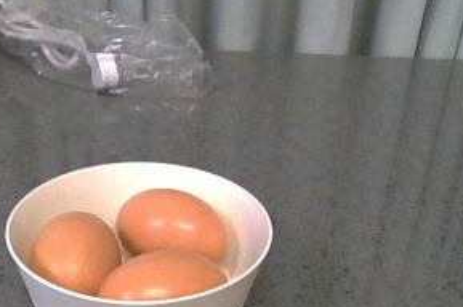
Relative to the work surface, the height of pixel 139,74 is 18 mm.
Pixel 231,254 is 23 mm above the work surface.
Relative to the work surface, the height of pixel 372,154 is 0 mm.
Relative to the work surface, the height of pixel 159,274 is 45 mm.
